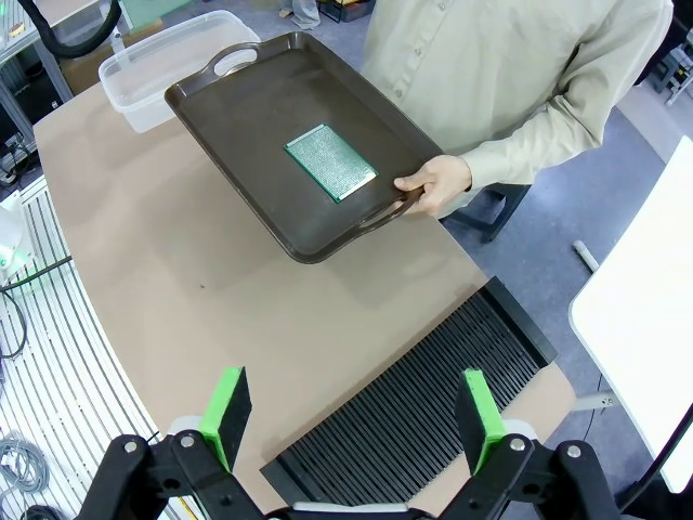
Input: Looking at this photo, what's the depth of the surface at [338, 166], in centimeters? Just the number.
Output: 54.6
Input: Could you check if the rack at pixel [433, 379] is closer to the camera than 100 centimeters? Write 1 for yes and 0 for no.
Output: 1
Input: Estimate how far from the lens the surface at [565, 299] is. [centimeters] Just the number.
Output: 169.3
